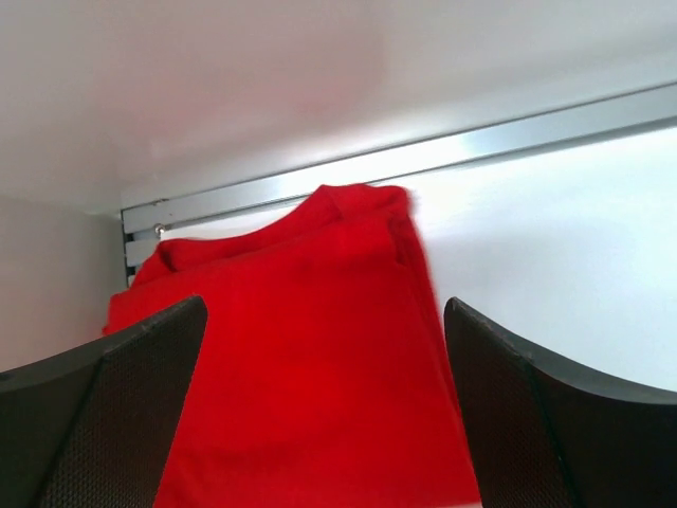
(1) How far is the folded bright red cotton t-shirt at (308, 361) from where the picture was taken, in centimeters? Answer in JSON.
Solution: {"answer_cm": 26.3}
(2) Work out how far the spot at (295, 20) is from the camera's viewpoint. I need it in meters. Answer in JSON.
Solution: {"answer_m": 0.150}
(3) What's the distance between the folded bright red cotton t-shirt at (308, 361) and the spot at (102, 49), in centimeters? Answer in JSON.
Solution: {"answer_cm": 19.3}
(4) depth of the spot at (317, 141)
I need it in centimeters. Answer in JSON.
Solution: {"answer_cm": 26.8}
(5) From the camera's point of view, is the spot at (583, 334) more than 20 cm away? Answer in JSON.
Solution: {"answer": true}
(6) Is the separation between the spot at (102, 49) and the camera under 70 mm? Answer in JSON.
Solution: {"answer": false}
